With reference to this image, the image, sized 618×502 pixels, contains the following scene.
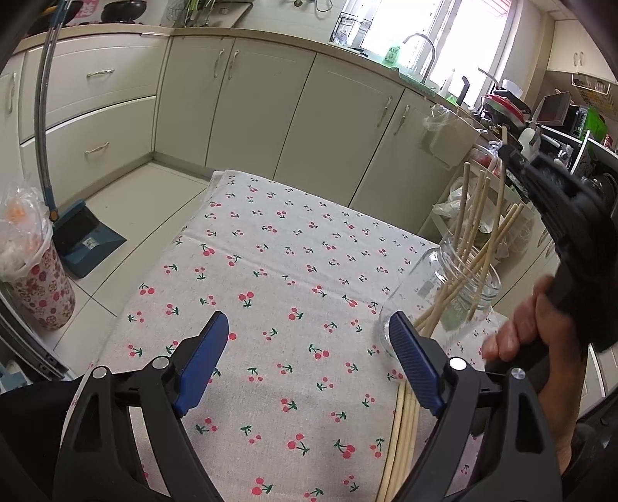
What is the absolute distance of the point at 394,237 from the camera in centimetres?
39.4

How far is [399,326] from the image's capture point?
102mm

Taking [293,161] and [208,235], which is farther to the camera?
[293,161]

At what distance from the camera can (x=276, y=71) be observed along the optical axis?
0.76 meters

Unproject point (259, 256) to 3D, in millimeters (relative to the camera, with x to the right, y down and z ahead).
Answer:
(-51, 6, 253)

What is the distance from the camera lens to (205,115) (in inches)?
36.05

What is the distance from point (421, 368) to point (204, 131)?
121.2 centimetres

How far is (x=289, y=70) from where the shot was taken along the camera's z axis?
0.75 meters

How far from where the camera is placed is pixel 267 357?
6.80 inches

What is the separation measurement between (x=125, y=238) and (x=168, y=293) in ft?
2.49

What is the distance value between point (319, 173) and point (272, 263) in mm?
848

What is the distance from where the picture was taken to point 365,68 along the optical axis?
0.70 metres

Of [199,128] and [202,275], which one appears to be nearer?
[202,275]

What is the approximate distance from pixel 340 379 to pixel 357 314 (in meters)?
0.08

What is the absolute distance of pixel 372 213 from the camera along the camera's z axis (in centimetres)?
107.1

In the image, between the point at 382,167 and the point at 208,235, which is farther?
the point at 382,167

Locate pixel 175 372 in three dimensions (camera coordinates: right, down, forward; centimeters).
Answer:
(-4.5, 4.1, 6.5)
